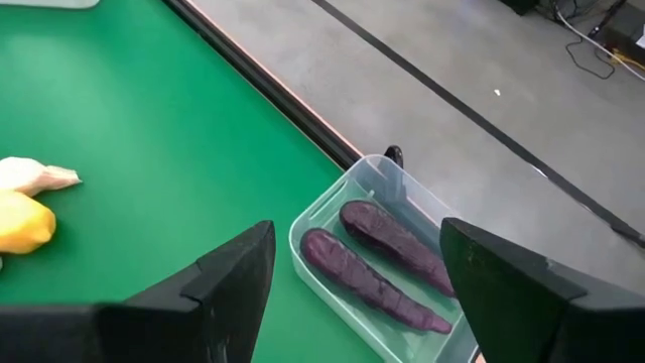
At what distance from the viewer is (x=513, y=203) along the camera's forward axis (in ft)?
4.672

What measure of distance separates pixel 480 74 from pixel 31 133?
1.956m

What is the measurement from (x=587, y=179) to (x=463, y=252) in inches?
75.04

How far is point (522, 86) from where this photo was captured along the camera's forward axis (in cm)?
180.6

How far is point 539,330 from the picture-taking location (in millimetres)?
63

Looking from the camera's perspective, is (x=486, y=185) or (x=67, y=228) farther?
(x=486, y=185)

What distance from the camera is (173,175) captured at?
1.239 feet

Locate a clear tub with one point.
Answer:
(378, 267)

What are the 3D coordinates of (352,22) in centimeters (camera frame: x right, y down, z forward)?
(17.6, -91.6, 186.7)

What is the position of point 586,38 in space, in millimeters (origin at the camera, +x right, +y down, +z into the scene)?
(1733, -937, 2113)

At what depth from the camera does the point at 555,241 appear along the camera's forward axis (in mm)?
1363

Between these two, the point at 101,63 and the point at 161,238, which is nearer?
the point at 161,238

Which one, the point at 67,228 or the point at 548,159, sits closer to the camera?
the point at 67,228

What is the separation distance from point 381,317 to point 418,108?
4.751 ft

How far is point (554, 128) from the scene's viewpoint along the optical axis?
5.516 feet

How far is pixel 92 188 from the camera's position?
35.6 cm

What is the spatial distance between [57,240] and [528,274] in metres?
0.405

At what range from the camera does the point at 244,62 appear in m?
0.470
